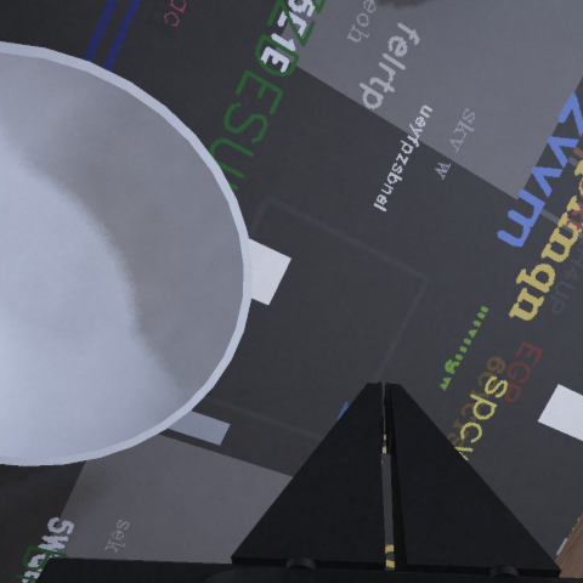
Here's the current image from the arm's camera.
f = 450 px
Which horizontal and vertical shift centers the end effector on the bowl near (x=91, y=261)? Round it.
left: 0.11 metres, then up: 0.02 metres
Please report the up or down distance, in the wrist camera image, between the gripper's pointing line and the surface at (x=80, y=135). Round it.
up: 0.06 metres
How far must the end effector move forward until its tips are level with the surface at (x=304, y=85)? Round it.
0.10 metres
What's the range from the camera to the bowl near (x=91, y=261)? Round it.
0.18 metres
